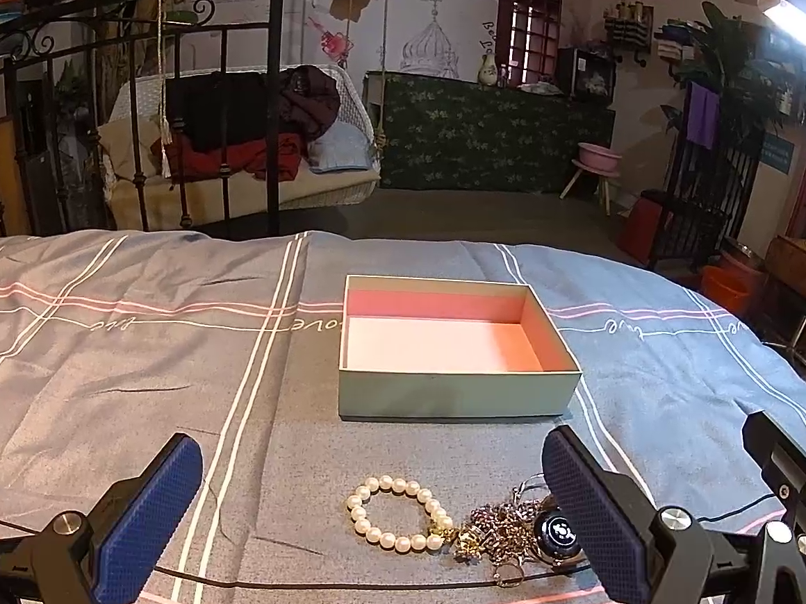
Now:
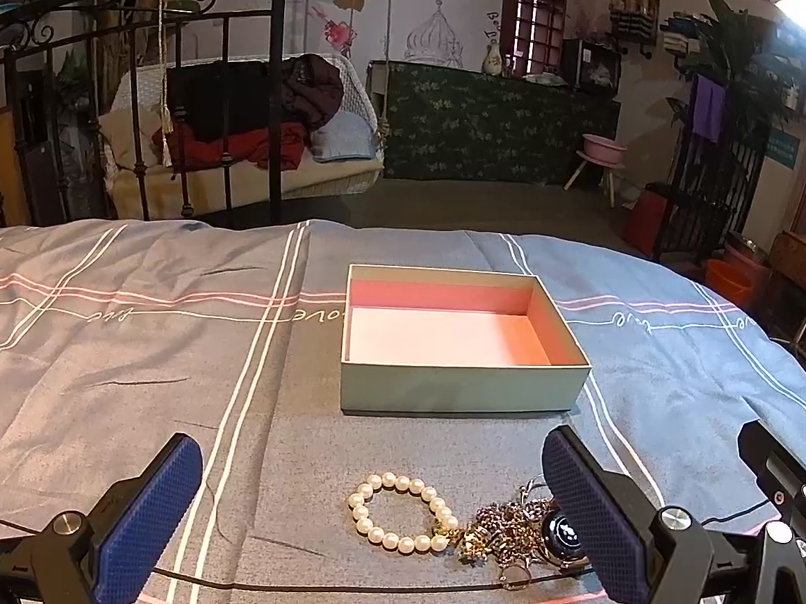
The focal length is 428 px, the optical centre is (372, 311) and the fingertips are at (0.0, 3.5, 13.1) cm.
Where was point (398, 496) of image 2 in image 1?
[395, 498]
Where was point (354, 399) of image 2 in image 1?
[351, 405]
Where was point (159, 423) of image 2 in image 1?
[162, 428]
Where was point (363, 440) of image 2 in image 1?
[361, 444]
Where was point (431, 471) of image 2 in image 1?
[427, 474]
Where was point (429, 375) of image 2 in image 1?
[425, 381]
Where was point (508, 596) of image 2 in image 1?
[502, 592]
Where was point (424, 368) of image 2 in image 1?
[421, 375]
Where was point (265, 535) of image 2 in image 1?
[266, 536]
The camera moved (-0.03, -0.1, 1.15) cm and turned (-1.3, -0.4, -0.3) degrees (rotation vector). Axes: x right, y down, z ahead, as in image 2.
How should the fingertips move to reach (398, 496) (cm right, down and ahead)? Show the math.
Match in image 1: (395, 498)
Lens distortion: small
With the camera's turn undone = (395, 498) rotated by (1.3, 0.4, 0.3) degrees = (397, 487)
Disparity in y = 487 - 496 = -9 px, too small to triangulate
Depth ≈ 25.9 cm
Right of the camera ≈ 1.7 cm
Down from the camera ≈ 12.0 cm
From the fingertips = (right, down, depth) - fingertips = (1.7, 12.0, 25.9) - (0.0, 3.5, 13.1) = (1.7, 8.5, 12.8) cm
If I closed now, would that point be between the fingertips? no
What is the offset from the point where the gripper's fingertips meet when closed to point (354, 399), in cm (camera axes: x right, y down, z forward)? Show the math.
Match in image 1: (351, 405)
Lens distortion: small
With the camera's turn undone = (351, 405) rotated by (1.3, 0.4, 0.3) degrees = (354, 395)
Disparity in y = 395 - 399 = -4 px, too small to triangulate
Depth ≈ 32.1 cm
Right of the camera = (x - centre x) * depth / focal length = (354 - 372) * 32.1 / 428 = -1.4 cm
Down from the camera = (y - centre y) * depth / focal length = (399 - 311) * 32.1 / 428 = 6.6 cm
From the fingertips = (right, down, depth) - fingertips = (-1.4, 6.6, 32.1) - (0.0, 3.5, 13.1) = (-1.4, 3.1, 19.0) cm
If I closed now, would that point be between the fingertips? no
